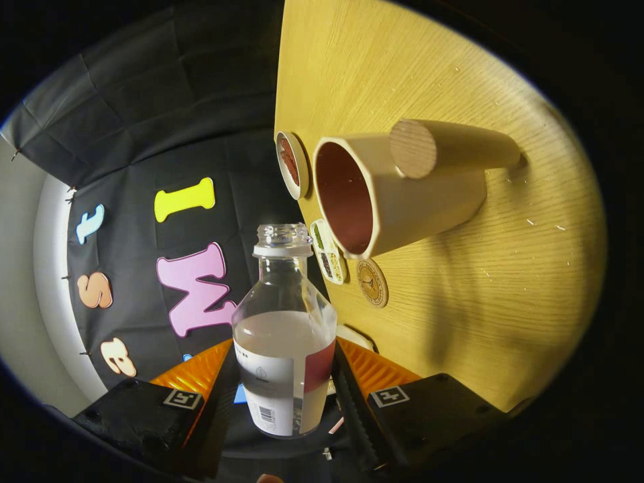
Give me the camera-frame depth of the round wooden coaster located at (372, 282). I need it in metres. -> 0.361 m
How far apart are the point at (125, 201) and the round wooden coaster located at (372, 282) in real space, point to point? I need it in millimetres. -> 1152 mm
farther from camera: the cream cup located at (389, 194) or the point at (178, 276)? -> the point at (178, 276)
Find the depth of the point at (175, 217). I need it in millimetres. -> 756 mm
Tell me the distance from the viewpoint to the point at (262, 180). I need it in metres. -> 0.852 m
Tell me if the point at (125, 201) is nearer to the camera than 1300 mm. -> yes
